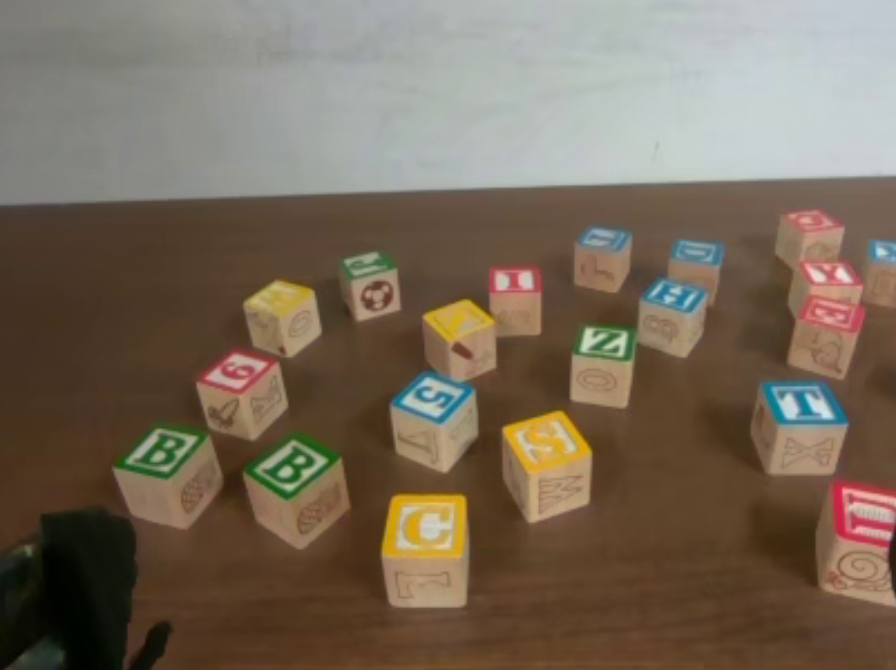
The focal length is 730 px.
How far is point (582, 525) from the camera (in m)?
0.309
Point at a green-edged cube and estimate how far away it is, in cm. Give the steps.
Position in the image: (298, 492)
Endpoints: (258, 522), (338, 453)
Apparent size = √((338 - 258)² + (522 - 453)²) = 106 px
Physical size ≈ 4.5 cm
Distance = focal length × physical size / apparent size = 730 × 4.5 / 106 = 31.0 cm
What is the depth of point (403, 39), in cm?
56.5
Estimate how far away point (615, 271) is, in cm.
46.3
